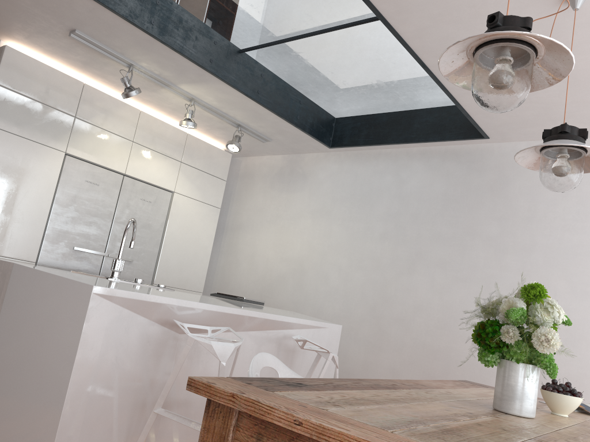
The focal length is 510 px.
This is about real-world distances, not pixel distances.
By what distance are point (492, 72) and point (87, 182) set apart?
3711 millimetres

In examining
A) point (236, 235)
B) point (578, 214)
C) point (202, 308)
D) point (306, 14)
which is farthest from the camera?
point (236, 235)

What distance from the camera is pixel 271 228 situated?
5326 millimetres

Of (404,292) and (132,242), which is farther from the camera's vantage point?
(404,292)

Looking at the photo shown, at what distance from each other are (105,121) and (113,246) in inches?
42.9

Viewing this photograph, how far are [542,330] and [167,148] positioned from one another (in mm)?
4046

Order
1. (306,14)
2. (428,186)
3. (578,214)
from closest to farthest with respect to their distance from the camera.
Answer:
(306,14)
(578,214)
(428,186)

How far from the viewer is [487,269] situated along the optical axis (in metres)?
3.87

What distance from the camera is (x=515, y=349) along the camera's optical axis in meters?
1.65

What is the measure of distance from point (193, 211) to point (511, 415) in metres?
4.05

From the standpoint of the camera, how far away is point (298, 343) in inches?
126

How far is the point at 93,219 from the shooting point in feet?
14.4

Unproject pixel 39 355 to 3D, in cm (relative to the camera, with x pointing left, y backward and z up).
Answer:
(118, -236, -62)

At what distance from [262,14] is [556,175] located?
87.4 inches

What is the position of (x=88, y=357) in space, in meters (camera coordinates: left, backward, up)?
(0.95, -2.35, -0.63)

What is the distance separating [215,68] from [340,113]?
1491mm

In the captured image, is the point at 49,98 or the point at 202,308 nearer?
the point at 202,308

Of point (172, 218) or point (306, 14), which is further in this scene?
point (172, 218)

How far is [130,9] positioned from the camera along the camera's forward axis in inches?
126

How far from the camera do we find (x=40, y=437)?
2.26 m

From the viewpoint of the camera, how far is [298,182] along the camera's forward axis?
5.26 metres

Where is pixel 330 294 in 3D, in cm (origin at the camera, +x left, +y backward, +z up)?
(-32, -468, -67)

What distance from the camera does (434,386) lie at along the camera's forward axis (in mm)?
2077
